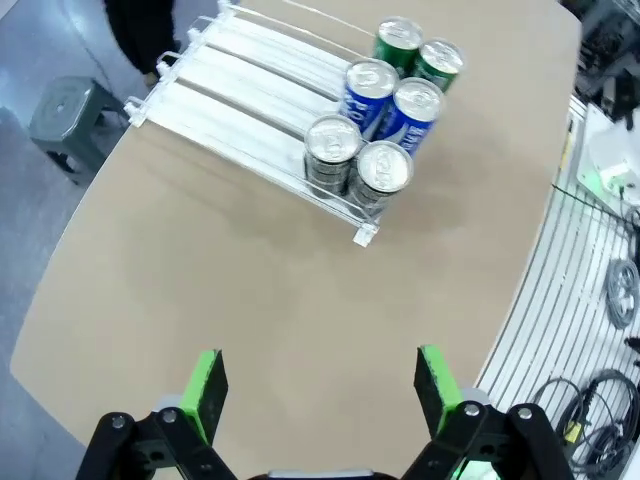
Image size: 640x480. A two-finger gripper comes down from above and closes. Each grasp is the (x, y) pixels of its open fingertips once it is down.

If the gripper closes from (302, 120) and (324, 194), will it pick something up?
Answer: Yes

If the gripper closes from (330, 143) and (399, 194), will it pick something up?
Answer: No

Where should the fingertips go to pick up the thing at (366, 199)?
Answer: [[287, 143], [363, 127]]

